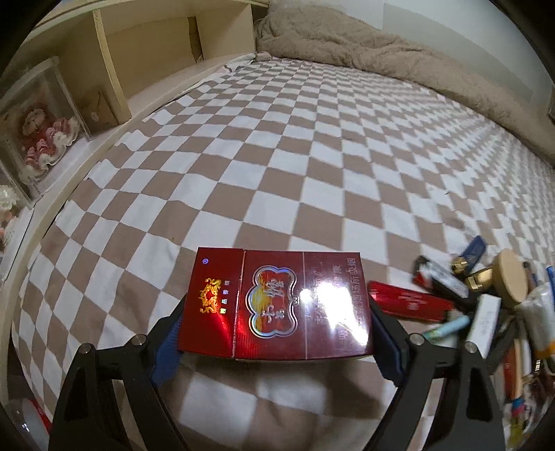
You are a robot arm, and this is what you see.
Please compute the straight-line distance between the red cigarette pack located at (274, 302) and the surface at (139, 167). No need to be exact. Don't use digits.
Two hundred thirty-six millimetres
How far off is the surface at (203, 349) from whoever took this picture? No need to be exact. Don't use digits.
Seventy-eight millimetres
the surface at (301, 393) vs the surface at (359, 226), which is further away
The surface at (359, 226)
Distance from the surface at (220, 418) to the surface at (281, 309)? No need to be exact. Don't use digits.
Seventy-eight millimetres
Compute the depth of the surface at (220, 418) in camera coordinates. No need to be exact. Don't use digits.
Eighty-five millimetres
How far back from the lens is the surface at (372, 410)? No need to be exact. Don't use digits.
Eighty-seven millimetres
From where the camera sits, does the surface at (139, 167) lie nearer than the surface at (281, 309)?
No
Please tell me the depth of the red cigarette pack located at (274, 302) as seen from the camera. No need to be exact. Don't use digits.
Ninety-one millimetres
